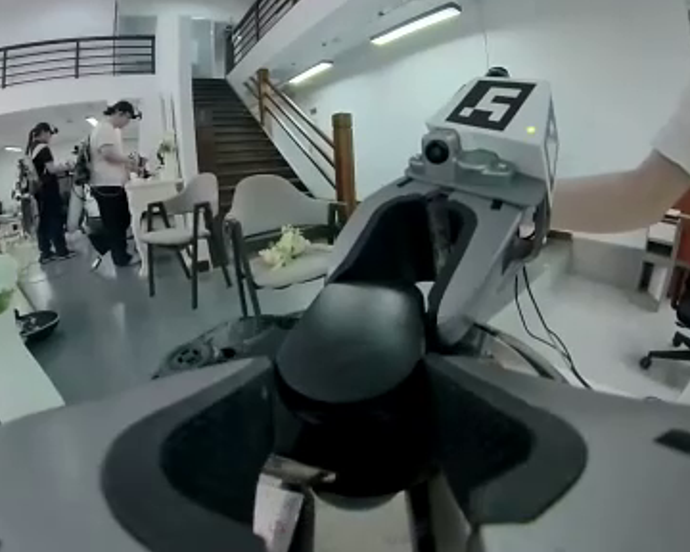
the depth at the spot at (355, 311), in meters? It's roughly 0.126 m from the lens.
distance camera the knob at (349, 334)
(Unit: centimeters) 11.5 cm or so.
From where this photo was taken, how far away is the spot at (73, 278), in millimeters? Maybe 2106 mm.
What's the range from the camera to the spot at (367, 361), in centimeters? That's 10.4 cm.
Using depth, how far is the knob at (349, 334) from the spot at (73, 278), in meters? Somewhere around 3.176 m.
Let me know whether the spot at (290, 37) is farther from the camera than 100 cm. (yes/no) Yes
